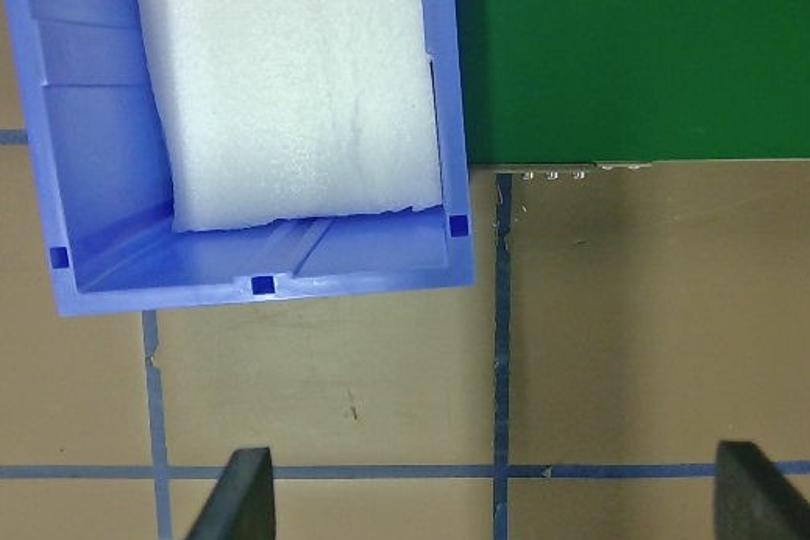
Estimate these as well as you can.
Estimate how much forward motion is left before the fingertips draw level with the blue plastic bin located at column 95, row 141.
21.4 centimetres
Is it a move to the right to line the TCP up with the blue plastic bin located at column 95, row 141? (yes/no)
No
